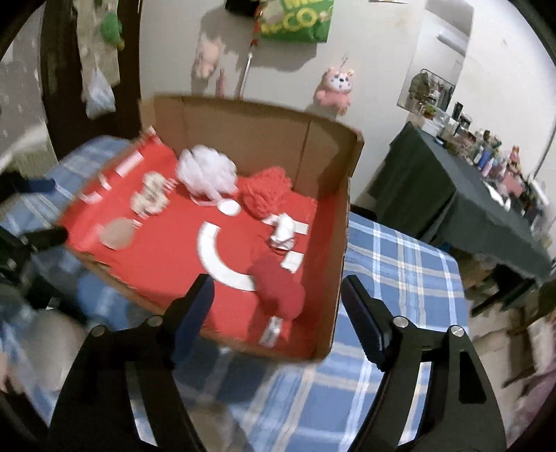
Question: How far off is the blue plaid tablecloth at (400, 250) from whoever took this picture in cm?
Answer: 30.7

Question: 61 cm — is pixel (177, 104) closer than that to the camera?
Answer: Yes

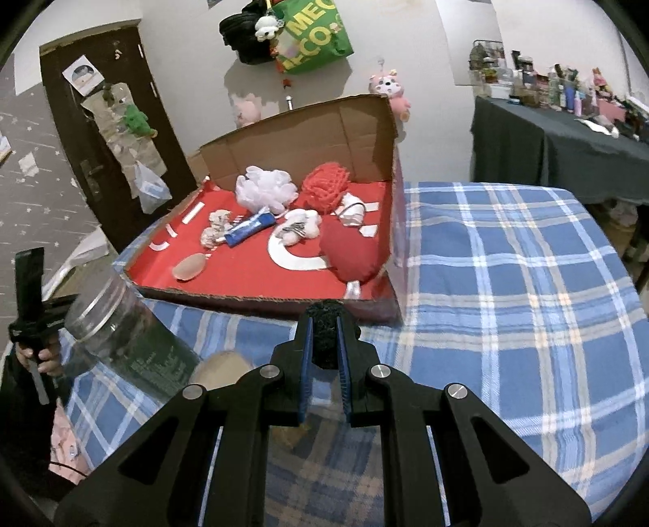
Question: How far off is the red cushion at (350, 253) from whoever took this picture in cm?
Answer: 21.8

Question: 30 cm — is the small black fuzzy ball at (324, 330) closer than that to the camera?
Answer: Yes

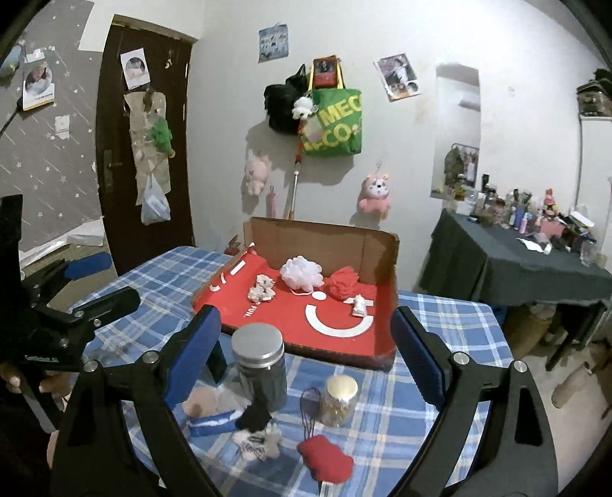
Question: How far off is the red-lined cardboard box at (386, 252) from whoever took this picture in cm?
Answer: 51.0

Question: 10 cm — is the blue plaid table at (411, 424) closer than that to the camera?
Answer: No

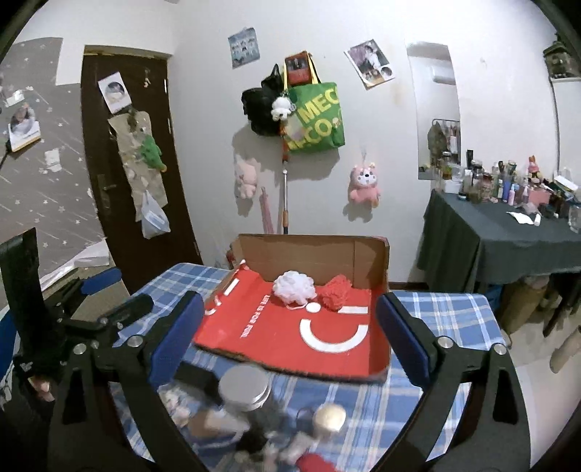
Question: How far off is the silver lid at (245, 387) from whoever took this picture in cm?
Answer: 19.6

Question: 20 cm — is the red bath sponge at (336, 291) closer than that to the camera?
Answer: No

